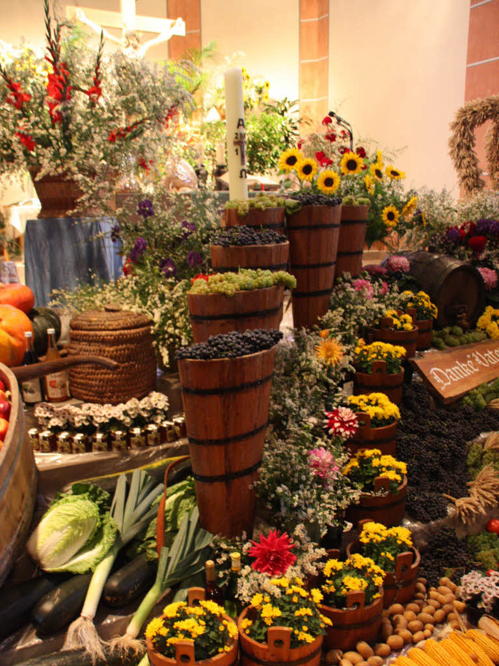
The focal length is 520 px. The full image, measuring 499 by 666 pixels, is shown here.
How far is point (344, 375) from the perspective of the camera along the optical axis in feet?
8.45

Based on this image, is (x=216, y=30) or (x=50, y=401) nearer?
(x=50, y=401)

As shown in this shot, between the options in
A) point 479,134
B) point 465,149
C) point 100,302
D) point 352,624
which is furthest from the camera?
point 479,134

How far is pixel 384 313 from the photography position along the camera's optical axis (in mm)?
2980

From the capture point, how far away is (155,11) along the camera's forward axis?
891cm

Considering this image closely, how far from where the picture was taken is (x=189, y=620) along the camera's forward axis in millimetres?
1436

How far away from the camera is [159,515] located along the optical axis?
182cm

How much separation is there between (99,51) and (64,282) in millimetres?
1309

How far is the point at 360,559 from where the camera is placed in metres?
1.88

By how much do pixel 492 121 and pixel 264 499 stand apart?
4.64 metres

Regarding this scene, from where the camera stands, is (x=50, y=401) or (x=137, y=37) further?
(x=137, y=37)

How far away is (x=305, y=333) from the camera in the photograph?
257cm

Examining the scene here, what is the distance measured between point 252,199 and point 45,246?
4.53ft

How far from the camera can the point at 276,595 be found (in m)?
1.55

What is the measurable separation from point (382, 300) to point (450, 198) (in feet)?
9.02

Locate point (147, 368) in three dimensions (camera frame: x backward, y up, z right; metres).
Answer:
(-2.53, -0.17, -0.50)

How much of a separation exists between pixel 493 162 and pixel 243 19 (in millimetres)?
6107

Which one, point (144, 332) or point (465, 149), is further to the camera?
point (465, 149)

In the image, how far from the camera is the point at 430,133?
7172 mm

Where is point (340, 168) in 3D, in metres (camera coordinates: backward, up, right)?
(-3.50, 1.11, 0.61)

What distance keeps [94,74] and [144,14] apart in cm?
725

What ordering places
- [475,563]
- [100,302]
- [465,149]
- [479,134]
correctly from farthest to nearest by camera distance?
[479,134], [465,149], [100,302], [475,563]

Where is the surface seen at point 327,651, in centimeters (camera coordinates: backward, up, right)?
(-177, -109, 27)
